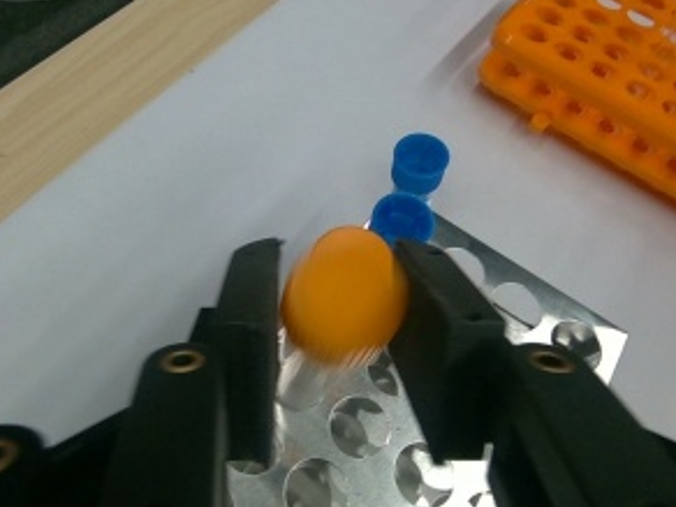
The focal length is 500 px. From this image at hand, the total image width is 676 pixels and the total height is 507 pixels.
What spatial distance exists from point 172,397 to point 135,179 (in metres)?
0.236

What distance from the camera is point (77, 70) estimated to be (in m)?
0.326

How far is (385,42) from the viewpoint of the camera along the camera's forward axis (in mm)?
354

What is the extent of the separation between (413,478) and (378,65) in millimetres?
271

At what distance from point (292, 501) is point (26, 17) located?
1.463 metres

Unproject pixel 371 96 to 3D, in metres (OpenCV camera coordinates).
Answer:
(0.021, -0.102, 0.329)

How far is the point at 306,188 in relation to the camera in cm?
28.6

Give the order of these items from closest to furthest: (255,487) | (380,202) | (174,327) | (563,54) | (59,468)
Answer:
(59,468), (380,202), (255,487), (174,327), (563,54)

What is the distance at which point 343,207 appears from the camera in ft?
0.934

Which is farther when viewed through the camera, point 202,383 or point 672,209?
point 672,209

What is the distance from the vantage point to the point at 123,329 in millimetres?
231

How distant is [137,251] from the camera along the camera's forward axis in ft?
0.822

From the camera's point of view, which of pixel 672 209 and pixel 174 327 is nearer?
pixel 174 327

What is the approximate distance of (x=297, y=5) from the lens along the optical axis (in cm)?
35.9

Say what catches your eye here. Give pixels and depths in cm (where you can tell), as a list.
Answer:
- metal rack (563, 336)
- orange cap (343, 292): 9.1 cm

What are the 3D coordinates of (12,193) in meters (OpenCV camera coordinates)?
(-0.190, -0.035, 0.276)

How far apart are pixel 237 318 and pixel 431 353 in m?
0.031

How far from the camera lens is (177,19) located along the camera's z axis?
0.363 metres
